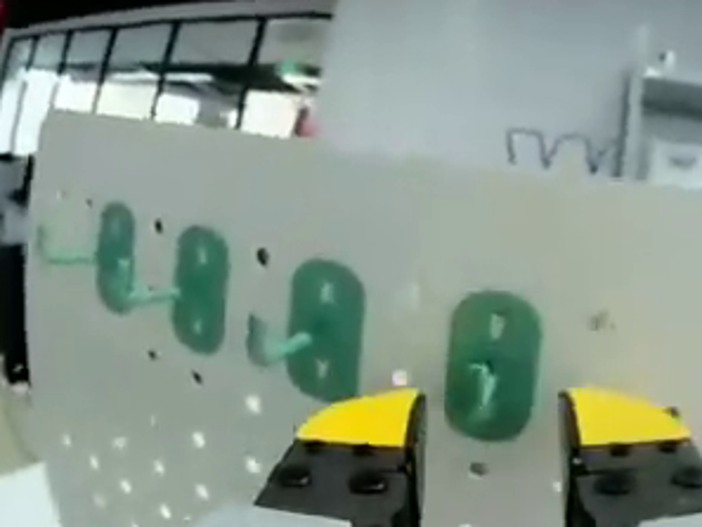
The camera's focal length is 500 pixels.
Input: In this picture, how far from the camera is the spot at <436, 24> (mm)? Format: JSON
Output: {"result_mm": 2473}
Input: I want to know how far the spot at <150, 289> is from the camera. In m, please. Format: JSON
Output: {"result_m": 0.188}
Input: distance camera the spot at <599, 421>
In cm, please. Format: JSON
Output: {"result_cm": 9.2}
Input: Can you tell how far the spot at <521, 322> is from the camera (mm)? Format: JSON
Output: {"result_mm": 130}
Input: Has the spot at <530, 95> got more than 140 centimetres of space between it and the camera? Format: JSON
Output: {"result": true}
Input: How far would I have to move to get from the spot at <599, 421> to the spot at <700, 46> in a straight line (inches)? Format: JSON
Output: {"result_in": 110.3}
